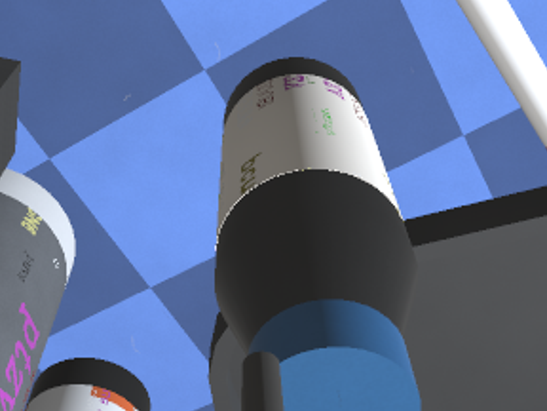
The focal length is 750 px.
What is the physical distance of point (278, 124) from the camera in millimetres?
187

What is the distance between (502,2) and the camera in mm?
213

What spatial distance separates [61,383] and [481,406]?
0.162 metres

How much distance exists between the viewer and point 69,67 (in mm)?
226

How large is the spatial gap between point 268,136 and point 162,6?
63 mm

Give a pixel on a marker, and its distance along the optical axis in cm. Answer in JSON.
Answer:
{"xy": [500, 31], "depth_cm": 21.5}

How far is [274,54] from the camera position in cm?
22.7

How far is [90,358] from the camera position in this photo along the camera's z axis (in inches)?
11.12

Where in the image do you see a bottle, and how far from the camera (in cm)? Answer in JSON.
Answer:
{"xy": [318, 263], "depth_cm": 14.2}

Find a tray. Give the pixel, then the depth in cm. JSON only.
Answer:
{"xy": [540, 366], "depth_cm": 28.8}

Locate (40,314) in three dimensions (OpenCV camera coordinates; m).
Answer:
(-0.067, 0.032, 0.213)

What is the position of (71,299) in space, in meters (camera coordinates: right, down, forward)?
(-0.074, 0.034, 0.269)

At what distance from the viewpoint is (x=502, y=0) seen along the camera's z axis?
8.37 inches

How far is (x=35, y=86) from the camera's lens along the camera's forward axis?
22.9 cm

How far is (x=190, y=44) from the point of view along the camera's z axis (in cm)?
22.5
